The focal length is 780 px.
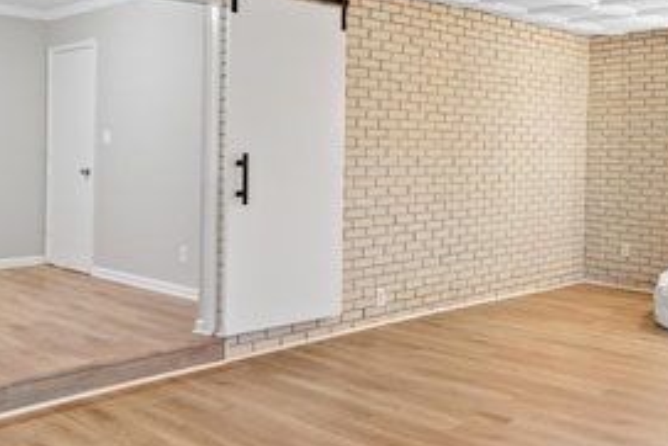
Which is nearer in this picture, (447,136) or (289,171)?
(289,171)

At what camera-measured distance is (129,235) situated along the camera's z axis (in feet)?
23.9

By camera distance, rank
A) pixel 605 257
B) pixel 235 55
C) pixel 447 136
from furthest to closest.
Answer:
pixel 605 257, pixel 447 136, pixel 235 55

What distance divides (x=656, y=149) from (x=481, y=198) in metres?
2.00

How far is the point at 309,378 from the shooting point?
4.85 metres

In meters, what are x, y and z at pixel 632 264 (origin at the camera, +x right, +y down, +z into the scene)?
(3.03, 0.41, 7.71)

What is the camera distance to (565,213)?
25.8ft

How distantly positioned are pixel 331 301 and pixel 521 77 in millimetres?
2988

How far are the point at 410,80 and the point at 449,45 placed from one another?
0.58 m

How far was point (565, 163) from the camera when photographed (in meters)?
7.80

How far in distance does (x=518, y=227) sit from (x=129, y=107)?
3815 mm

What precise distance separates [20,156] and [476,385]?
560 centimetres

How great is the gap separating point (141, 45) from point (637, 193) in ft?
16.4

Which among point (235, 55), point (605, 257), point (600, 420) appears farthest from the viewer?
point (605, 257)

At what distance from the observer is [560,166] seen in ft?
25.4

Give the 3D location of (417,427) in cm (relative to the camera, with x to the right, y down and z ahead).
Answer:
(43, 101, 399)

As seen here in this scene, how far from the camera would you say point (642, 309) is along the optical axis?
6801 millimetres

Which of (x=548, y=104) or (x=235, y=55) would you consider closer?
(x=235, y=55)

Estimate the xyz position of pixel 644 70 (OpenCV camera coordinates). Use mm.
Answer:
(3119, -1532, 7447)

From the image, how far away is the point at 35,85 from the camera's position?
27.0ft

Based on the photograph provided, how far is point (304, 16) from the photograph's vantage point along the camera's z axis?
17.6ft

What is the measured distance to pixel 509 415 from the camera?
4.15 m

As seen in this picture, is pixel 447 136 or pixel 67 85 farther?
pixel 67 85
